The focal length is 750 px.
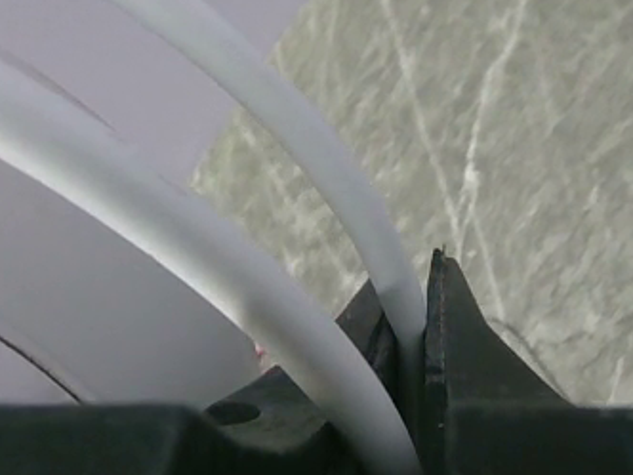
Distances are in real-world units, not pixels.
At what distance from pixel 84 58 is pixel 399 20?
0.285 meters

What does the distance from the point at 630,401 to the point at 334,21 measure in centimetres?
41.1

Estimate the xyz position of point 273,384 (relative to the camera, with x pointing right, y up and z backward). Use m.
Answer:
(-0.005, -0.016, -0.088)

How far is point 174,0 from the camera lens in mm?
91

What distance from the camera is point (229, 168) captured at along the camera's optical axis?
787mm

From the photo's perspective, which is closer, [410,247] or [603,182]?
[603,182]

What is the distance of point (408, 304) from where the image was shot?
112 mm

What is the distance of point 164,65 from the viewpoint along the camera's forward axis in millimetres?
724

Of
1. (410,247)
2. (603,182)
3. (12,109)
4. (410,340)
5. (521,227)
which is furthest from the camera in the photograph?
(410,247)

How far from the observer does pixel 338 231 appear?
64.8 centimetres

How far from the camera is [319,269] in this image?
66.2 cm

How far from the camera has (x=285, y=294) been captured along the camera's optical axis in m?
0.079

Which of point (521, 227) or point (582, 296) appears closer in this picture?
point (582, 296)

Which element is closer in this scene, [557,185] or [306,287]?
[557,185]

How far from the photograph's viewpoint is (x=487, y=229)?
0.516m

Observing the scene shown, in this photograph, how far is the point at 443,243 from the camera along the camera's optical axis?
0.548 meters

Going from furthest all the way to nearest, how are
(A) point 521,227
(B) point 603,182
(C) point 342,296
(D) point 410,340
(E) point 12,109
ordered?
(C) point 342,296
(A) point 521,227
(B) point 603,182
(D) point 410,340
(E) point 12,109

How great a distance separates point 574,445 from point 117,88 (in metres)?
0.739

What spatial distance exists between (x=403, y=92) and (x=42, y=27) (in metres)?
0.306

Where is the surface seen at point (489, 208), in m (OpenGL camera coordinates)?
(0.120, 0.020, -0.515)

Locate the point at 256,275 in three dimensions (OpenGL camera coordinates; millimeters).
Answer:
(-6, -4, -78)

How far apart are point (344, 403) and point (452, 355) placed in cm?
2.0

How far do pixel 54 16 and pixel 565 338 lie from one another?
19.05 inches
